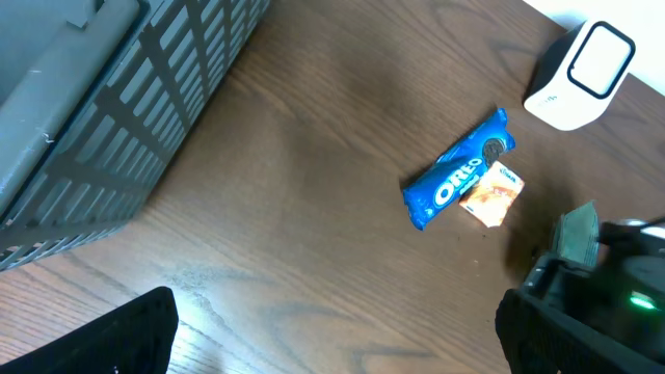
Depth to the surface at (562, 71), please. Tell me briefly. Somewhere near 426 millimeters.
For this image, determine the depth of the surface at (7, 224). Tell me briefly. It's roughly 142 millimeters from the lens.
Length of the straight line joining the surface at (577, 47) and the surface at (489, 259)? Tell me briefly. They're about 293 millimeters apart.
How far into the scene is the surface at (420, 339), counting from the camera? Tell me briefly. Maybe 410 millimeters.
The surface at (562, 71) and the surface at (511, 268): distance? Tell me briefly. Somewhere around 264 millimeters.
